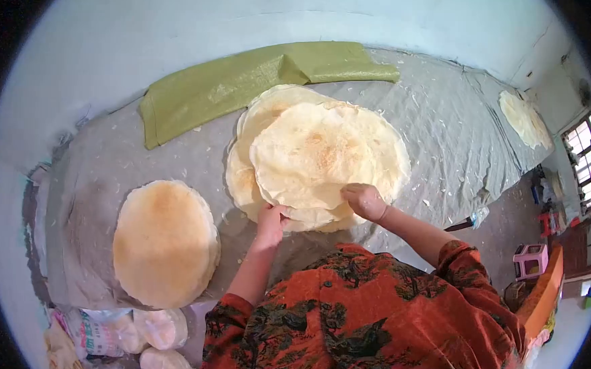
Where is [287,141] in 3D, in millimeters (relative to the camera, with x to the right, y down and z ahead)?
(-25, -129, 607)

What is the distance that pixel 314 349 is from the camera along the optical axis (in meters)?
0.168

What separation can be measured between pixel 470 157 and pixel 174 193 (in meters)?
1.158

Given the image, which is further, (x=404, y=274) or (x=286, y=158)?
(x=286, y=158)

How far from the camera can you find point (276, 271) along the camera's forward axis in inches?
20.75

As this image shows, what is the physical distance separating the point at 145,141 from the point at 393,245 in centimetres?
93.4

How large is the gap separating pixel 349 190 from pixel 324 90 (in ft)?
1.517

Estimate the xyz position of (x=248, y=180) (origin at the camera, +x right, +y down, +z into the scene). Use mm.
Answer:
(-137, -13, 595)

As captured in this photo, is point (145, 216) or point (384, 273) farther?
point (145, 216)

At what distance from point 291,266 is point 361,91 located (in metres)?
0.712

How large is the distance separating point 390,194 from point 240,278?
0.472 m

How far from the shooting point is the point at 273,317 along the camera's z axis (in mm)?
251

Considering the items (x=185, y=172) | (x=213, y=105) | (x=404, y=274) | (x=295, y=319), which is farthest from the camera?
(x=213, y=105)

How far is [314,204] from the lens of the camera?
528 millimetres

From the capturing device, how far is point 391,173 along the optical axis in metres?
0.608

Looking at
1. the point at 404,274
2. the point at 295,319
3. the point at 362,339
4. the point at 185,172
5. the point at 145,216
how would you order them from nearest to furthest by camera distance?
the point at 362,339 → the point at 295,319 → the point at 404,274 → the point at 145,216 → the point at 185,172

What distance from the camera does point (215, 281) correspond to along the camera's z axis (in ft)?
1.621

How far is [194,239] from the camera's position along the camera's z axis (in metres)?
0.464

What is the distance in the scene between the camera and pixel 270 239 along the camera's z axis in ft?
1.454

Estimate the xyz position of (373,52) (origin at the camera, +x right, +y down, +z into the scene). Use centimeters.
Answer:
(39.1, -68.6, 85.2)

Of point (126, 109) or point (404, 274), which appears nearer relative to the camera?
point (404, 274)

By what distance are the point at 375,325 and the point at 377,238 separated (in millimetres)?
419

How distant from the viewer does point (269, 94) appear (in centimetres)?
69.9
